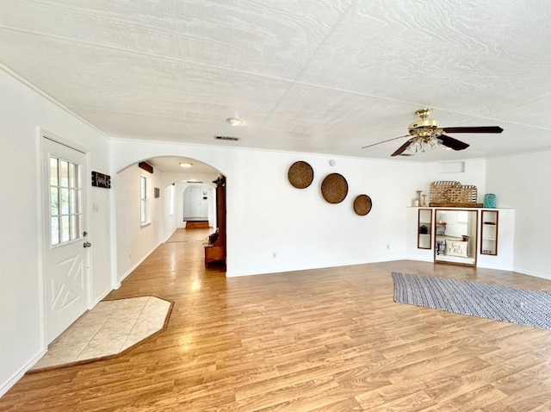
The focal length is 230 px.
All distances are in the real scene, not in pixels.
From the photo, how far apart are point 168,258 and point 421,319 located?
5.43 m

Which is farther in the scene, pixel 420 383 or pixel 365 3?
pixel 420 383

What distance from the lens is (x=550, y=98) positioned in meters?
2.21

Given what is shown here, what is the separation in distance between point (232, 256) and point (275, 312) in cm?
169

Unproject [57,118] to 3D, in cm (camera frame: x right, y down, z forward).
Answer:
(-224, -90, 238)

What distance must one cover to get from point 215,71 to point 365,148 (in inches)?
134

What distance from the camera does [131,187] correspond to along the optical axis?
15.4ft

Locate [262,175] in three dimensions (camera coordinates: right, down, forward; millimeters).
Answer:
(-265, -606, 4586)

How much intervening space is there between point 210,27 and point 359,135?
2751 millimetres

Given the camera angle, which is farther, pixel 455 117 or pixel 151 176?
pixel 151 176

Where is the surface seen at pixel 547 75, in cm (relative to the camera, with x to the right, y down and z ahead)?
(211, -101, 180)

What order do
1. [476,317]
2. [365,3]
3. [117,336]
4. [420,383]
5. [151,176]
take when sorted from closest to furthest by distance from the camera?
[365,3] < [420,383] < [117,336] < [476,317] < [151,176]

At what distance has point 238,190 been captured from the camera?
14.6 feet

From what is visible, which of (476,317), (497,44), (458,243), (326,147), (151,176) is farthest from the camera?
(151,176)

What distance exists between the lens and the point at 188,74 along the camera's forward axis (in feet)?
6.00

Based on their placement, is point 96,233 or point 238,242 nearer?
point 96,233

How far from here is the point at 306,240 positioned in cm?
496

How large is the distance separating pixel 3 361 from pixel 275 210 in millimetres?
3757

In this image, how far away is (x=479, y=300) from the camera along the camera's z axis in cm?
336

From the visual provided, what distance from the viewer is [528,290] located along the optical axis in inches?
148

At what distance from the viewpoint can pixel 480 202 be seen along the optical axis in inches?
213

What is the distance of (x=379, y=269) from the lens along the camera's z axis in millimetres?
4926

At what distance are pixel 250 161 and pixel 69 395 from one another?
12.2 feet
